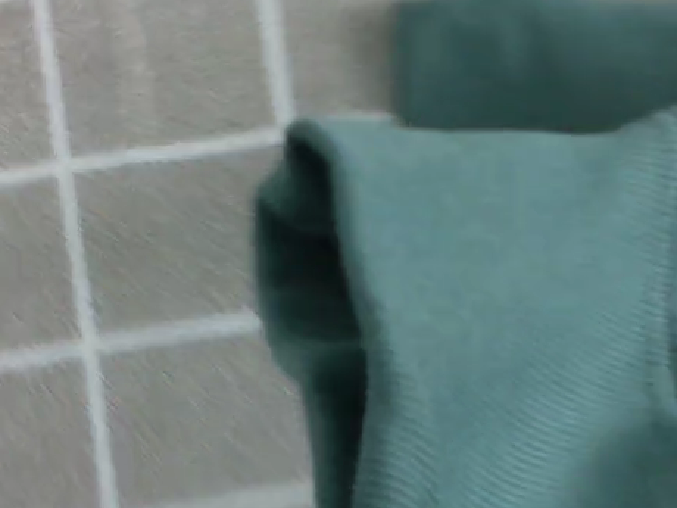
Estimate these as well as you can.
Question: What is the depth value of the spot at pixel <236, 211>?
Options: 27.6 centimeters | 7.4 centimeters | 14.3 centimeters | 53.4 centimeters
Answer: 27.6 centimeters

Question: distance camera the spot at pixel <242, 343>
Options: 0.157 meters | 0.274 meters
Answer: 0.274 meters

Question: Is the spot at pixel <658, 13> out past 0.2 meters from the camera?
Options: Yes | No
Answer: Yes

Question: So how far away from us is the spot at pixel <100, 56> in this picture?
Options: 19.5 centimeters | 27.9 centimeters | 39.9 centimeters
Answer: 27.9 centimeters

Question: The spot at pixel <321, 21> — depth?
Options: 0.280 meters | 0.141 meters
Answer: 0.280 meters

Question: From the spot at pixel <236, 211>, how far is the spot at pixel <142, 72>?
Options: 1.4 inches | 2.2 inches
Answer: 1.4 inches

